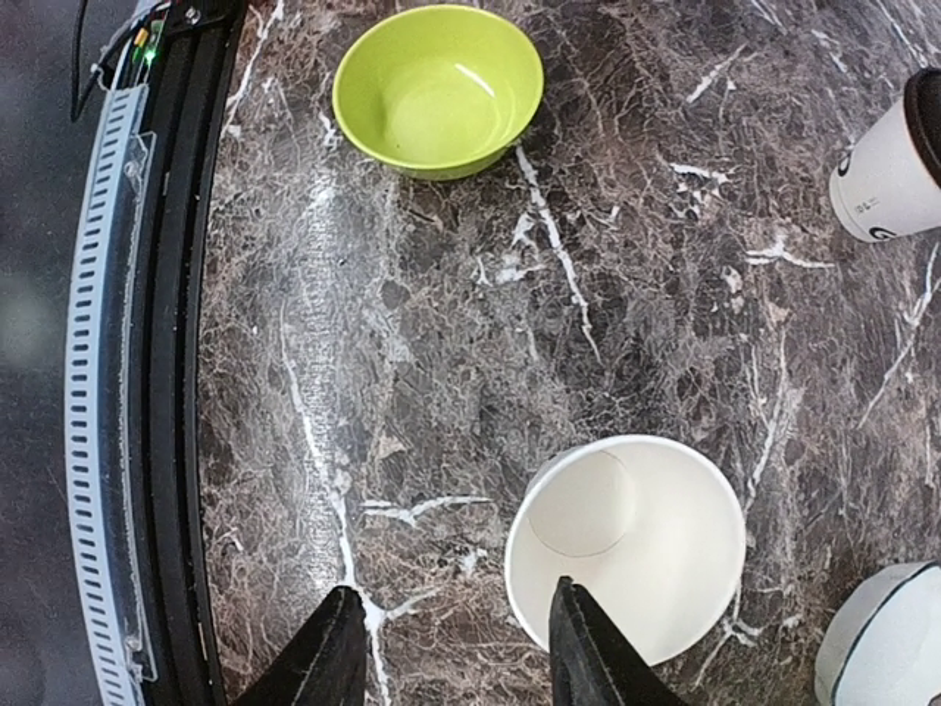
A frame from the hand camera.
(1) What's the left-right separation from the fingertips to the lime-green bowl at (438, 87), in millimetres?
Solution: 12 millimetres to the left.
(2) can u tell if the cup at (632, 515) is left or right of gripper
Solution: Right.
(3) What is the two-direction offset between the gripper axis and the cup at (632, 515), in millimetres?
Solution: 93 millimetres to the right, then 98 millimetres down.
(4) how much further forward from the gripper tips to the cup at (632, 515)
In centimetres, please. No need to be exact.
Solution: Around 13 centimetres.
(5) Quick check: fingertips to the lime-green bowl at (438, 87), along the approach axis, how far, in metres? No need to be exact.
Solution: Around 0.26 metres.
